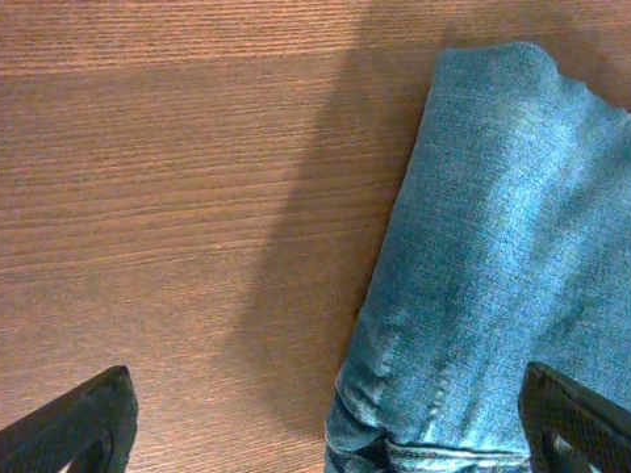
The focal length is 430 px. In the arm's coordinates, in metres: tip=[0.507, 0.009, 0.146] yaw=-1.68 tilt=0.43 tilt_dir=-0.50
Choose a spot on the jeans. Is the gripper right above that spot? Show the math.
Jeans: pixel (564, 255)
Going straight down, the gripper lands at: (283, 281)
Offset right in the picture ≈ 0.130 m
Offset up in the picture ≈ 0.020 m
Picture right, in the arm's axes = (cos(yaw), sin(yaw)) = (cos(-1.68), sin(-1.68)) = (-0.109, -0.994)
Picture up, in the arm's axes = (-sin(yaw), cos(yaw)) = (0.994, -0.109)
Move = offset right · picture right + offset up · picture up = 0.130 · (-0.109, -0.994) + 0.020 · (0.994, -0.109) = (0.006, -0.131) m
Target = tip + move = (0.507, 0.009) + (0.006, -0.131) = (0.513, -0.122) m
Distance to move = √(0.006² + (-0.131)²) = 0.131 m
Lined up (within 0.02 m)? 0.131 ≥ 0.02, so no
